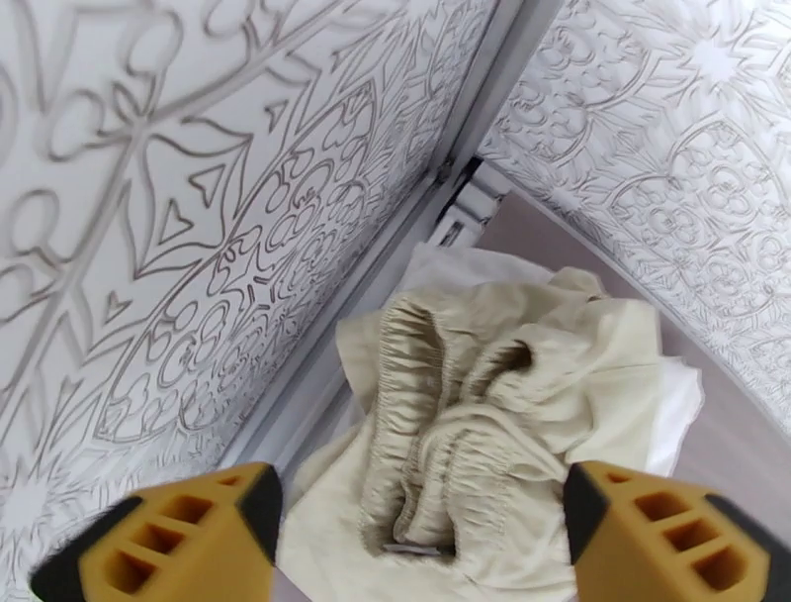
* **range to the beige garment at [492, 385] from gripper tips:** 12.3cm.
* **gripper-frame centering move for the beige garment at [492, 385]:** Right by 4.1cm, down by 5.2cm.
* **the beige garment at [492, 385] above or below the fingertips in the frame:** Above.
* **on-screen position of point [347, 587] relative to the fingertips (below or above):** Below.
